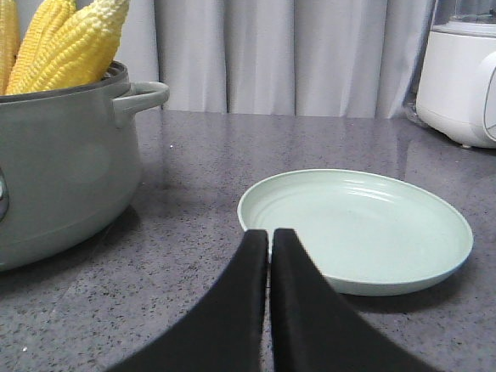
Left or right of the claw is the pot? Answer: Left
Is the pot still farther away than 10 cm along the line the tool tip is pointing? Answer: Yes
